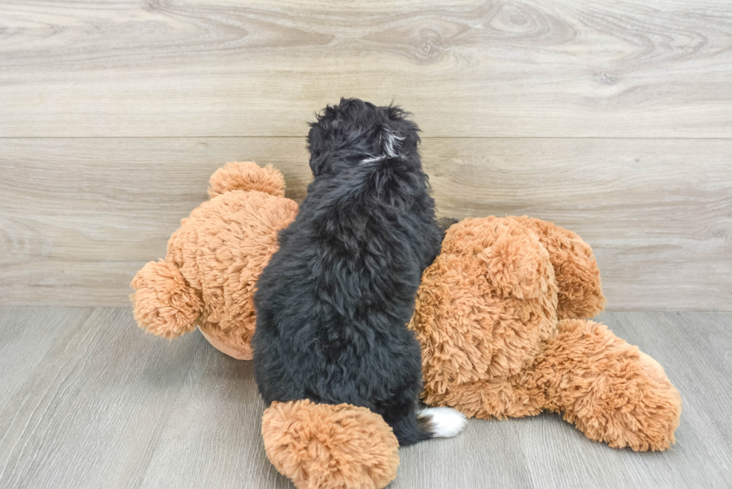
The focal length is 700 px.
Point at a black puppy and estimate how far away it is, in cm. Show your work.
Location: (354, 275)
Edges: (345, 400), (363, 101)
Size in the image = √((363 − 345)² + (400 − 101)²) = 300 px
True size ≈ 28.0 cm
Depth = focal length × true size ÷ size in the image = 700 × 28.0 ÷ 300 = 65.3 cm
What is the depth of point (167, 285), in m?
0.717
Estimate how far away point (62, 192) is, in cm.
88.1
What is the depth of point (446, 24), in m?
0.781
